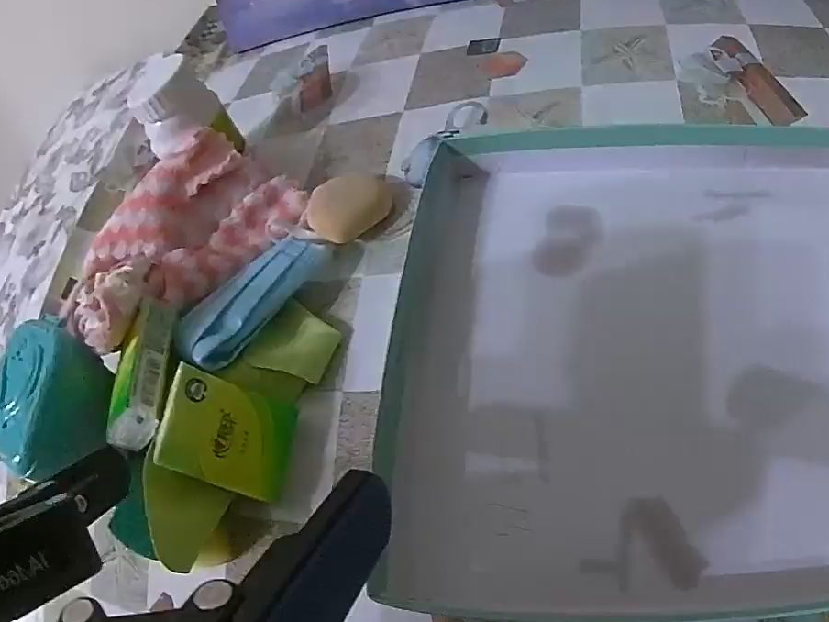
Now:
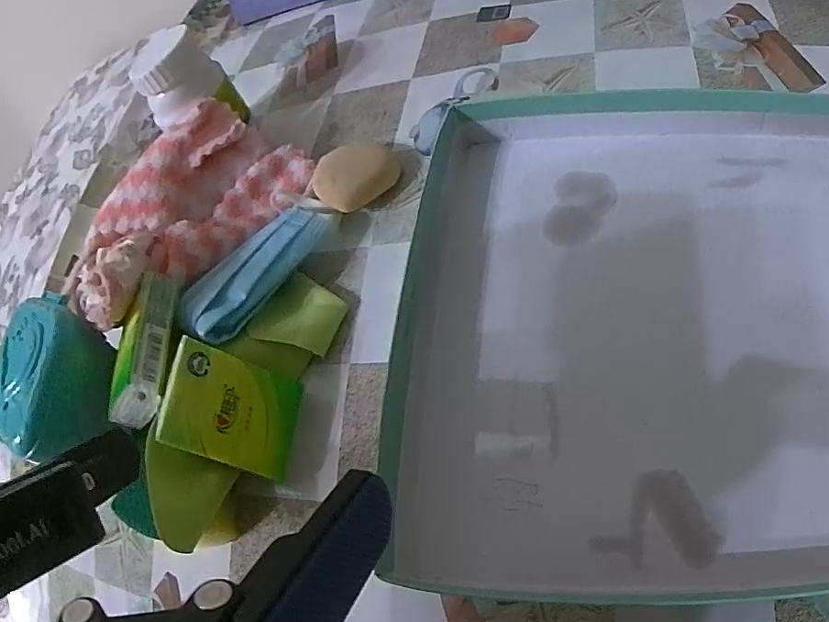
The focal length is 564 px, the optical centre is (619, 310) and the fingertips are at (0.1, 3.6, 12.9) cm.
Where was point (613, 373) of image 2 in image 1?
[601, 400]
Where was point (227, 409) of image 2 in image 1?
[224, 433]
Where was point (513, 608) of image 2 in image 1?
out of view
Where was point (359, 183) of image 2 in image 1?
[353, 215]
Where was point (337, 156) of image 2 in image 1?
[330, 187]
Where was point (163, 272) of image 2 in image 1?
[161, 297]
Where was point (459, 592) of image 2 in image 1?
[450, 612]
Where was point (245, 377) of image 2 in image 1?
[241, 403]
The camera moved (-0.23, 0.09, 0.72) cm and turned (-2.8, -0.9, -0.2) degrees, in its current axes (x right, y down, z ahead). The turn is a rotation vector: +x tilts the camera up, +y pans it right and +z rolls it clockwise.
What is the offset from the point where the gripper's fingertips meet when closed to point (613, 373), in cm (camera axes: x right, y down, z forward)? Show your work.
Same point in image 1: (601, 400)
Lens distortion: small
With the camera's turn undone = (601, 400) rotated by (2.8, 0.9, 0.2) degrees = (610, 372)
Shift in x = 610 - 613 = -3 px, too small to triangulate
Depth by eye ≈ 23.4 cm
Right of the camera = (x - centre x) * depth / focal length = (613 - 619) * 23.4 / 564 = -0.2 cm
Down from the camera = (y - centre y) * depth / focal length = (373 - 310) * 23.4 / 564 = 2.6 cm
From the fingertips = (right, down, depth) - fingertips = (-0.2, 2.6, 23.4) - (0.1, 3.6, 12.9) = (-0.3, -1.0, 10.5) cm
Is that point where the fingertips would close? no
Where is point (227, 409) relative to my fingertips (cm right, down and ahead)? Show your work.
Same point in image 1: (224, 433)
Lens distortion: too large to triangulate
Depth by eye ≈ 19.5 cm
Right of the camera ≈ -16.7 cm
Down from the camera ≈ 4.2 cm
From the fingertips = (right, down, depth) - fingertips = (-16.7, 4.2, 19.5) - (0.1, 3.6, 12.9) = (-16.8, 0.6, 6.6) cm
Is that point where the fingertips would close? no
